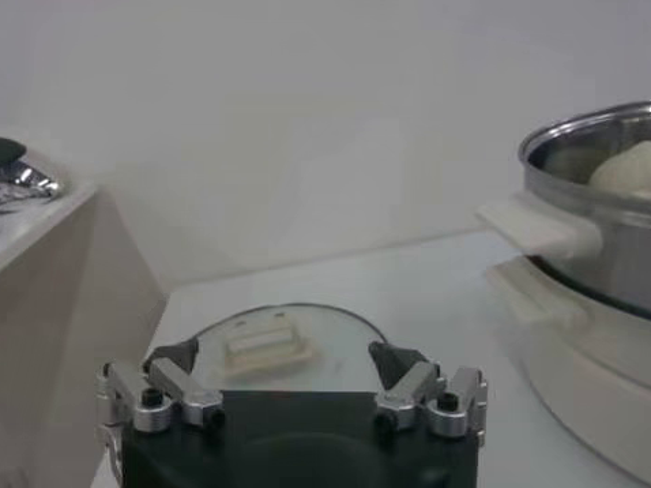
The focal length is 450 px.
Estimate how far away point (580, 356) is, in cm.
32.5
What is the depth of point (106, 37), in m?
0.609
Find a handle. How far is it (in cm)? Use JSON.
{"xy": [548, 232], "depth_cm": 28.3}
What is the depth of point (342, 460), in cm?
12.9
